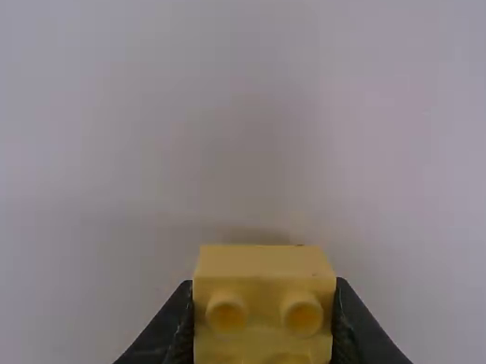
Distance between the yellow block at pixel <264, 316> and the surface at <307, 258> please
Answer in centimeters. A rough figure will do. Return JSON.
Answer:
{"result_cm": 2}
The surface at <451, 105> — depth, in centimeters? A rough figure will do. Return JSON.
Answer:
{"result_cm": 10}
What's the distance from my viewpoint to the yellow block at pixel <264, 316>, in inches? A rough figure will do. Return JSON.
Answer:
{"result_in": 3}
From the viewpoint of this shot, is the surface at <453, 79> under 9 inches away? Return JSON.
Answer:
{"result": true}
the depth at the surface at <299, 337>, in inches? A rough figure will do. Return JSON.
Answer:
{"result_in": 3}
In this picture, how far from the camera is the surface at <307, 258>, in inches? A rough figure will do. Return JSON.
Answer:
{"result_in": 4}
